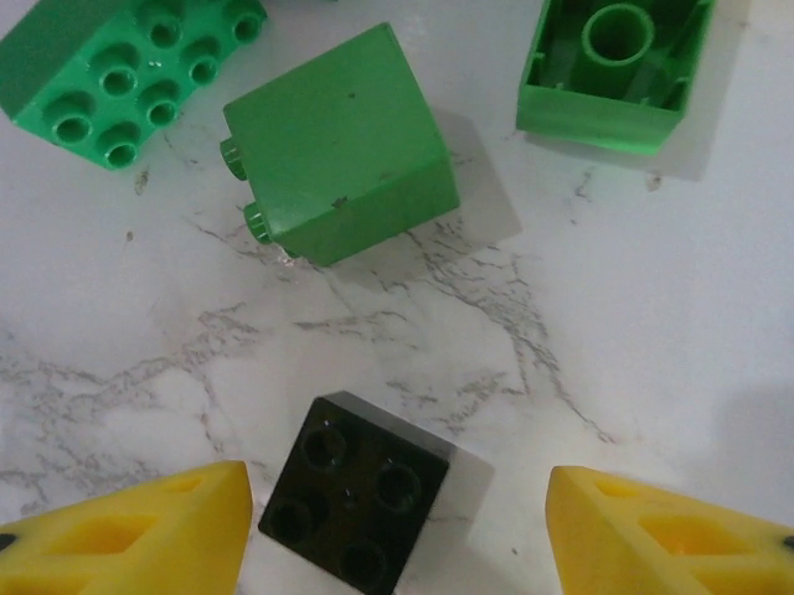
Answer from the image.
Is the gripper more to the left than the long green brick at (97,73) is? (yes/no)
no
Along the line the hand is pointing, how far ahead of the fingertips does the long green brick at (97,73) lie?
The long green brick at (97,73) is 5.4 cm ahead.
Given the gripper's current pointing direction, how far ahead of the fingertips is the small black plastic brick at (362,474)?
It's 0.5 cm.
